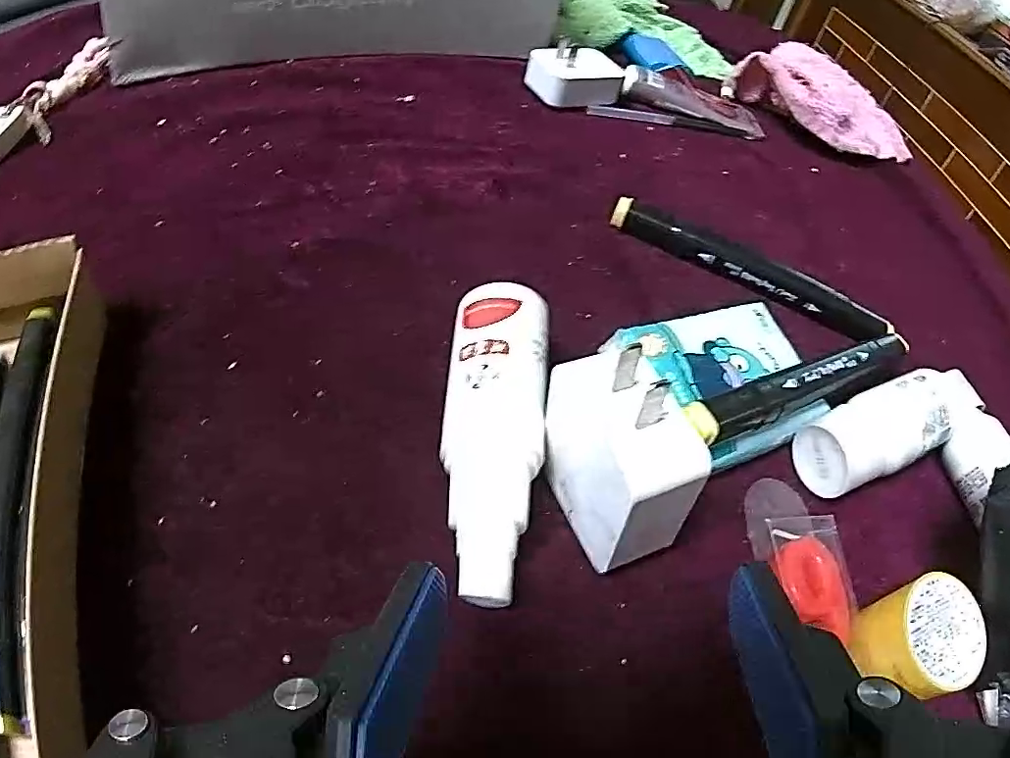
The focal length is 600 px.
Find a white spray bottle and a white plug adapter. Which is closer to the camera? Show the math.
White spray bottle: pixel (492, 429), depth ≈ 16.1 cm
White plug adapter: pixel (630, 469), depth ≈ 13.7 cm
Depths: 13.7 < 16.1
Closer: white plug adapter
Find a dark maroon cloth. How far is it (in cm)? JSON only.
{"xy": [345, 191], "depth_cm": 23.2}
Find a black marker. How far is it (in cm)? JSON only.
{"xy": [806, 384], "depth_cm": 19.7}
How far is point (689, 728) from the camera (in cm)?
15.2
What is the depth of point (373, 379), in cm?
18.7
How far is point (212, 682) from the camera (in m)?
0.125
